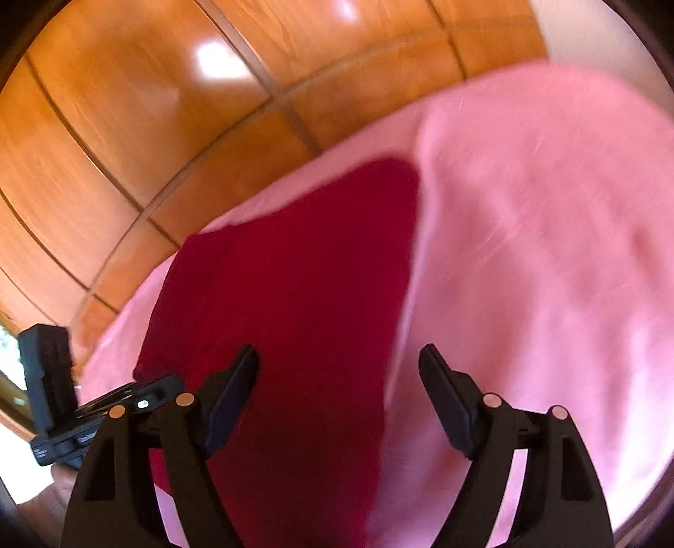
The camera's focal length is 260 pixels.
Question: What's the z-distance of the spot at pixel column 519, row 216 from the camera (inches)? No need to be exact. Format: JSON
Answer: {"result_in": 7}

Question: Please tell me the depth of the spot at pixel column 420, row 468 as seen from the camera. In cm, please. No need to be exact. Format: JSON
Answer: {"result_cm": 11}

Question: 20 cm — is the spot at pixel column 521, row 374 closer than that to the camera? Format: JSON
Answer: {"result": true}

